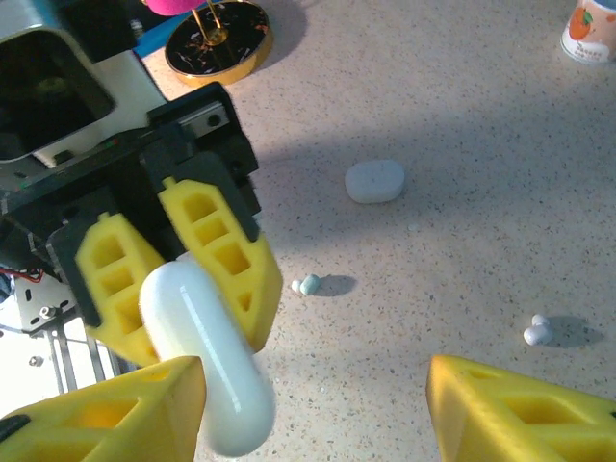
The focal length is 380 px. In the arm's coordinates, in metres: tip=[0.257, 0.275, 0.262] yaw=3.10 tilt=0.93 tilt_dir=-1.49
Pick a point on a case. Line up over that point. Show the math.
Case: pixel (208, 351)
Spot straight below the gripper: (363, 407)
Offset right in the picture: about -0.029 m
Offset up in the picture: about 0.007 m
Picture right, in the arm's axes = (cos(yaw), sin(yaw)) = (cos(3.10), sin(3.10)) = (-0.999, 0.042)
Picture up, in the arm's axes = (-sin(yaw), cos(yaw)) = (-0.042, -0.999)
Move = offset right * picture right + offset up * picture up = -0.029 * (-0.999, 0.042) + 0.007 * (-0.042, -0.999) = (0.029, -0.008) m
New position = tip + move = (0.257, 0.275) + (0.029, -0.008) = (0.286, 0.267) m
Length of the move = sqrt(0.029^2 + (-0.008)^2) = 0.030 m
Lined up already (within 0.02 m)? 0.030 >= 0.02, so no
